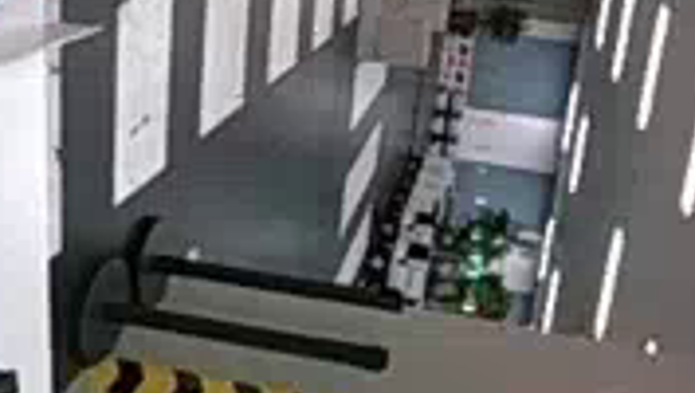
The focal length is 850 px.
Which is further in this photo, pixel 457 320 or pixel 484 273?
pixel 484 273

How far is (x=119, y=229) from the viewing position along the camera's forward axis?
269.1 centimetres

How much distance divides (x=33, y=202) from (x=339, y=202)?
6.448 m

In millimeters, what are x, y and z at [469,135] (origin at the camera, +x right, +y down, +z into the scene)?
(2016, -1037, 14249)

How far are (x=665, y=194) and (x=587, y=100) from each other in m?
5.752

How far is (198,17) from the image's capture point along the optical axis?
303.3 cm

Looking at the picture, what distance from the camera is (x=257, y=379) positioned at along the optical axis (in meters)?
2.683

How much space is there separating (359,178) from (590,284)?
3.536m

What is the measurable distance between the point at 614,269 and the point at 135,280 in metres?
6.908

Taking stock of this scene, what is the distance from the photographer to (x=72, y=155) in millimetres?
2275

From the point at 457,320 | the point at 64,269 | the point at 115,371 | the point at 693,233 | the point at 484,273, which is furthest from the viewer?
the point at 484,273

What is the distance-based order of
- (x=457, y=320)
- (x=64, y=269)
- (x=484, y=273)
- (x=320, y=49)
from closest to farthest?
1. (x=64, y=269)
2. (x=457, y=320)
3. (x=320, y=49)
4. (x=484, y=273)

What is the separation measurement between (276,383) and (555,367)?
953 mm

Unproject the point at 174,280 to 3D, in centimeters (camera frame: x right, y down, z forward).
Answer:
(-65.8, 31.5, 325.5)

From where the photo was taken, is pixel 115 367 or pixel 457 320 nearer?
pixel 115 367

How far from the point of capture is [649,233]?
7.573m

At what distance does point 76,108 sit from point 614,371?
195.3 centimetres

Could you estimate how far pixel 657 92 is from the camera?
8037 mm

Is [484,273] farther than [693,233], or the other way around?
[484,273]

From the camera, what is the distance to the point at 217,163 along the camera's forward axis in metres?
3.605

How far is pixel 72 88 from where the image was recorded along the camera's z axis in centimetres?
220.3

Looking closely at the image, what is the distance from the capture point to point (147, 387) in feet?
8.563

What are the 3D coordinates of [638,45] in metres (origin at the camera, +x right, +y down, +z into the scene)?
(3.208, -1.685, 9.366)
